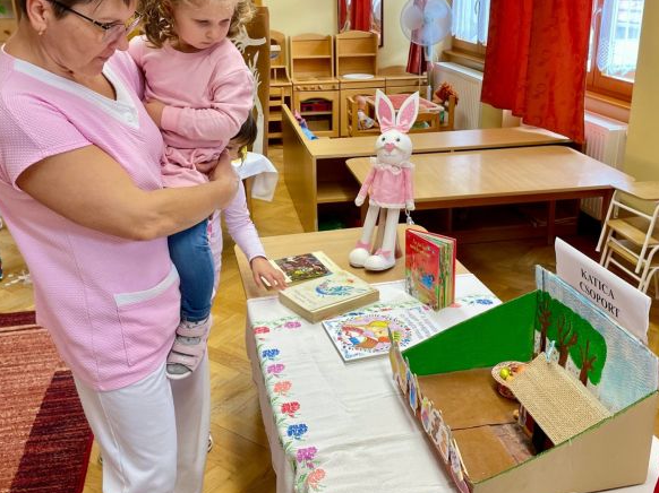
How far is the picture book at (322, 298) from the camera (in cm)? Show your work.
Edge pixels: (278, 296), (378, 291)
Real span ≈ 26.0 cm
Span in pixels = √((378 − 278)² + (296 − 291)²) = 100 px
Focal length ≈ 660 px
Depth = focal length × real span / span in pixels = 660 × 26.0 / 100 = 171.6 cm
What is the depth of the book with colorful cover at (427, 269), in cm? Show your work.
Edge pixels: (432, 232), (432, 309)
Real span ≈ 19.2 cm
Span in pixels = 309 − 232 = 77 px
Depth = focal length × real span / span in pixels = 660 × 19.2 / 77 = 164.6 cm
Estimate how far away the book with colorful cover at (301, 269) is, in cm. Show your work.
Edge pixels: (273, 261), (337, 267)
Real span ≈ 18.8 cm
Span in pixels = √((337 − 273)² + (267 − 261)²) = 64 px
Depth = focal length × real span / span in pixels = 660 × 18.8 / 64 = 193.9 cm
